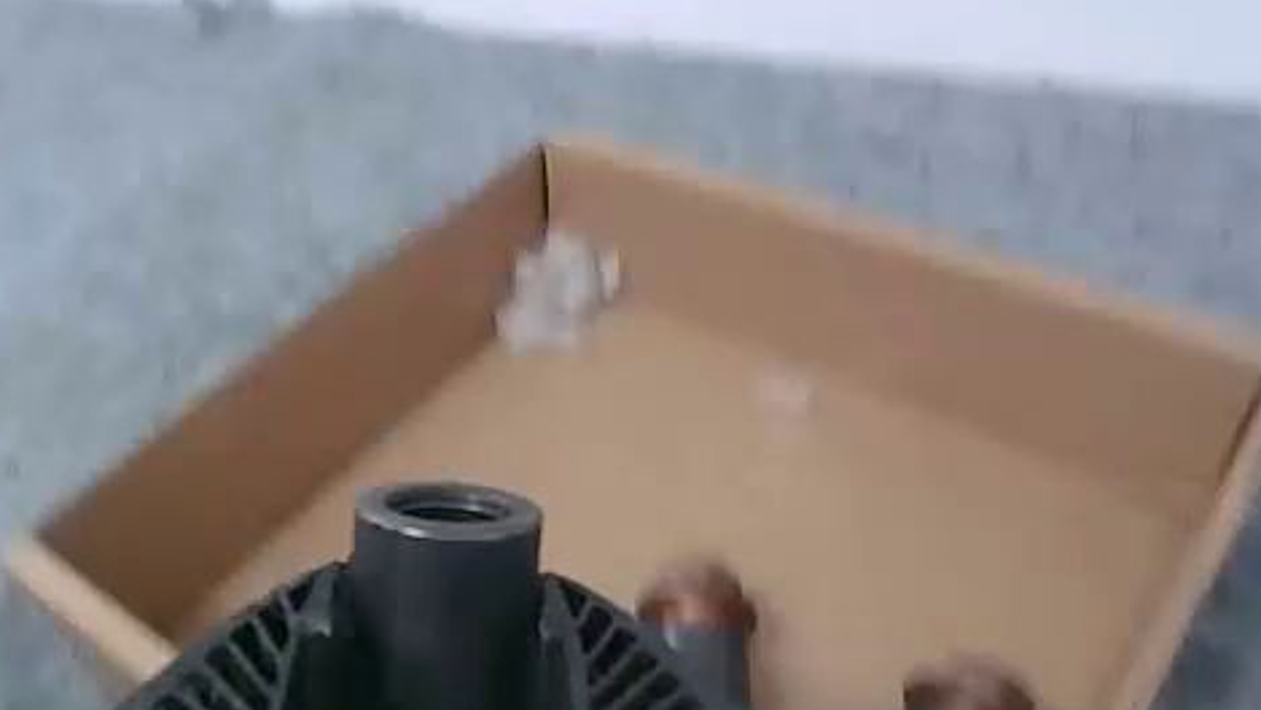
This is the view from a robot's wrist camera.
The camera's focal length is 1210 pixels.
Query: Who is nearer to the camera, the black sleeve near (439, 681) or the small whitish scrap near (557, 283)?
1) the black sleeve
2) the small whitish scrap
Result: 1
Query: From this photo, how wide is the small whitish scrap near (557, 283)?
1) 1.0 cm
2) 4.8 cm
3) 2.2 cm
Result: 3
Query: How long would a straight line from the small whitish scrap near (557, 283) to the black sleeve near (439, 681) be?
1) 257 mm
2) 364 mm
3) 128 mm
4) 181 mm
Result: 4
